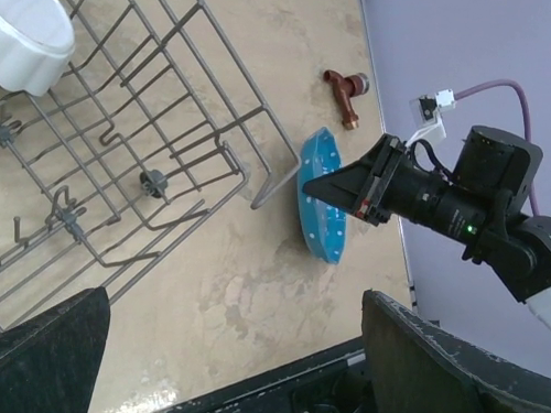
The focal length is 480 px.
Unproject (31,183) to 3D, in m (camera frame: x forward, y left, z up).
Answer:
(0.472, 0.248, 0.024)

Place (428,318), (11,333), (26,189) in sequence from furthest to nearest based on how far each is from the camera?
(428,318), (26,189), (11,333)

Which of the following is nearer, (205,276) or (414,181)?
(414,181)

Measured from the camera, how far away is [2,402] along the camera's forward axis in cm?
8.1

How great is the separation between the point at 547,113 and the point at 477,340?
1.333 feet

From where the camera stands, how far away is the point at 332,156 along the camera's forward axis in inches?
27.06

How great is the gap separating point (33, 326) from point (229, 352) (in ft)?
1.74

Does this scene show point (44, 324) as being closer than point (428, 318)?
Yes

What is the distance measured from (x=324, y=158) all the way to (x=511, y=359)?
0.49 meters

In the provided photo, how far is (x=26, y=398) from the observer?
3.55 inches

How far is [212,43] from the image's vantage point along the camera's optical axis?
674 millimetres

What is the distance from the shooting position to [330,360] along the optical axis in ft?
2.38

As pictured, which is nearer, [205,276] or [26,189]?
[26,189]

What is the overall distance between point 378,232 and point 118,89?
50.7 cm

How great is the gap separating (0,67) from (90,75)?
172 millimetres

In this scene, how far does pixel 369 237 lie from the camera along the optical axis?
2.745 feet

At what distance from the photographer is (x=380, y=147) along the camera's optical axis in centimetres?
55.2

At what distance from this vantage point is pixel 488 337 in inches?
33.35

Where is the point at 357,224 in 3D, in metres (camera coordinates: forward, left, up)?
(0.819, -0.139, -0.030)

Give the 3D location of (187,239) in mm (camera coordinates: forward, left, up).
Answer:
(593, 111, -42)

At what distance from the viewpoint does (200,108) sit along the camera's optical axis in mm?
639

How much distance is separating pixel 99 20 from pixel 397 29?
0.61 m

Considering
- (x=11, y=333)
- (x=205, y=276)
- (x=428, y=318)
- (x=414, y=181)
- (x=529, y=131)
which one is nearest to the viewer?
(x=11, y=333)
